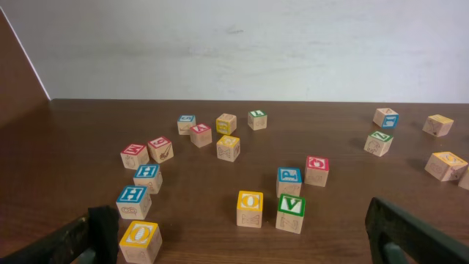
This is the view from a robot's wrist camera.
Q1. Test item: indicate whether the block seen at (250,199) is located left or right of the gripper.
A1. Hmm, right.

Q2. how far left-right is the yellow-faced cube seen at (447,166) relative to the hand
A2. From here, 309 mm right.

Q3. In the approach direction, what's the distance between the fingertips and the block seen at (250,199)?
A3. Around 154 mm to go.

Q4. What's the forward offset of the yellow-faced cube seen at (447,166) from the fingertips along the tool axis?
A4. The yellow-faced cube seen at (447,166): 215 mm.

